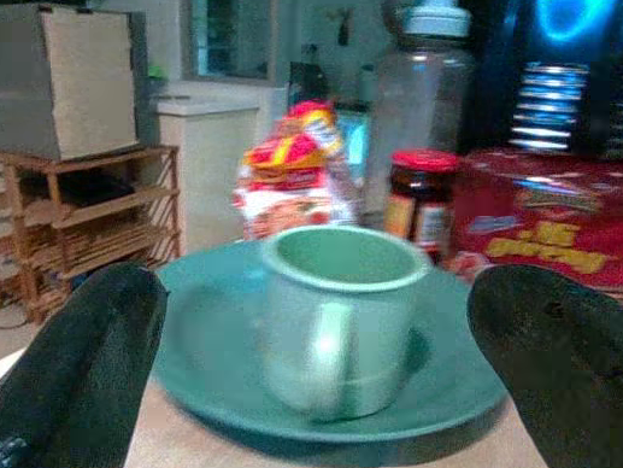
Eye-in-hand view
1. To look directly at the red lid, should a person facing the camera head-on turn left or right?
left
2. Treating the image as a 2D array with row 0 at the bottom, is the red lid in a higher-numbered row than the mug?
yes
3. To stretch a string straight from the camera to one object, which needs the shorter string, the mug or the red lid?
the mug
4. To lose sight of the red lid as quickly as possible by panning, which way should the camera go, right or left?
left
